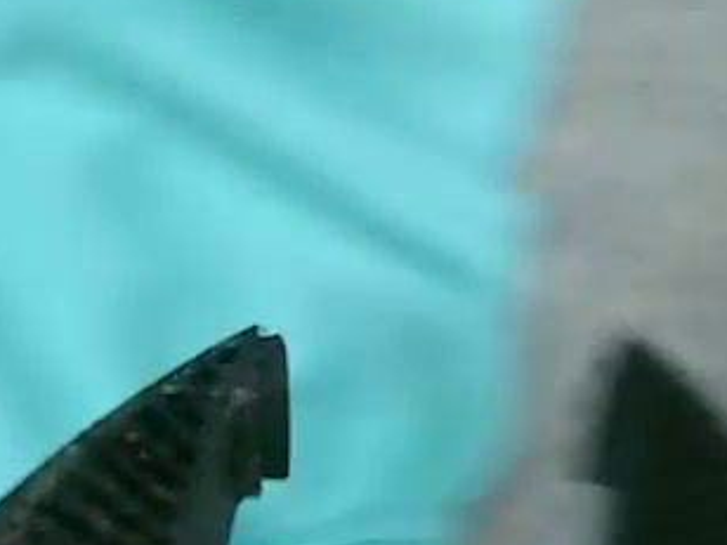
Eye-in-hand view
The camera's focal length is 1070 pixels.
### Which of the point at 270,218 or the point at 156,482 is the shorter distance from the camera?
the point at 156,482

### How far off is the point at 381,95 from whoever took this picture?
about 211 millimetres

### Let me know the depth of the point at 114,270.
about 196 millimetres

